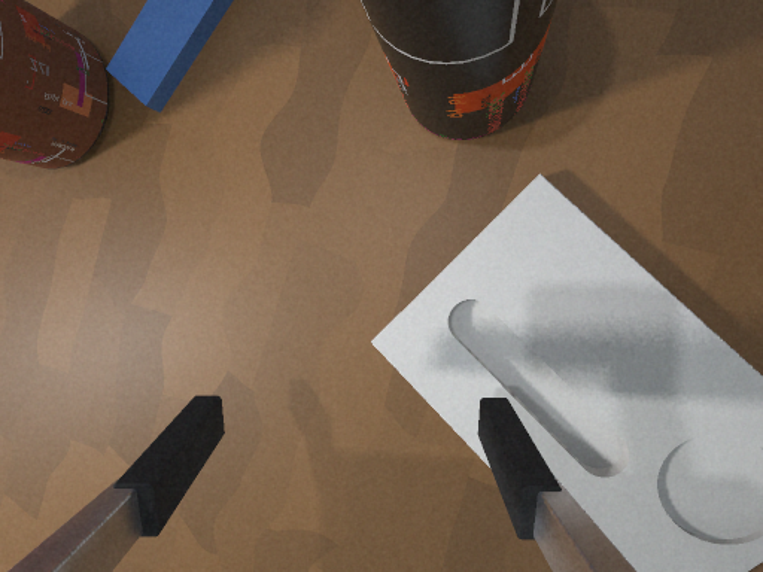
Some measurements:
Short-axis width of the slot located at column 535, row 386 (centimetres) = 1.9
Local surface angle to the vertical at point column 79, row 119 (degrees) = 0
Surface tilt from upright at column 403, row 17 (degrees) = 0
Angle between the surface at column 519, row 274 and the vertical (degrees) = 90
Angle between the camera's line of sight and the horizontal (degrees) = 76
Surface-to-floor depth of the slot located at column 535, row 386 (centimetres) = 0.7
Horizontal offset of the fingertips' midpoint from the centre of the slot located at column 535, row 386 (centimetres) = 6.3
